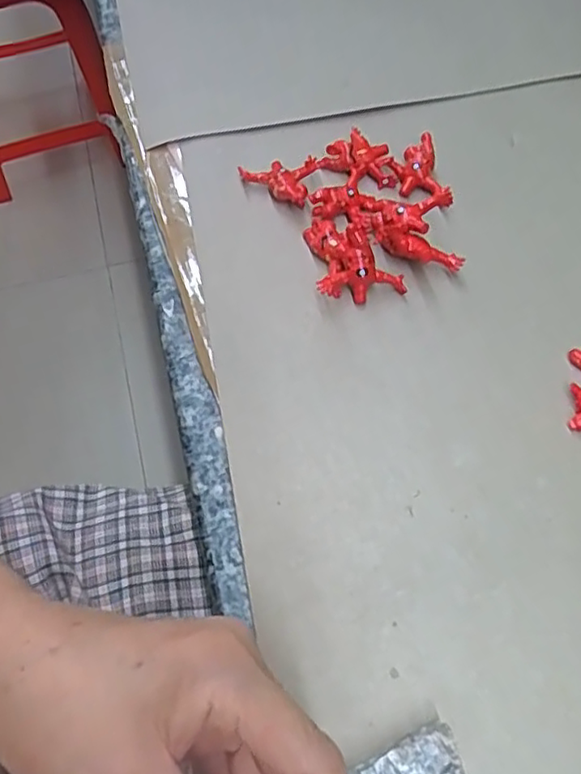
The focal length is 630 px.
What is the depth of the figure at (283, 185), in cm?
38.6
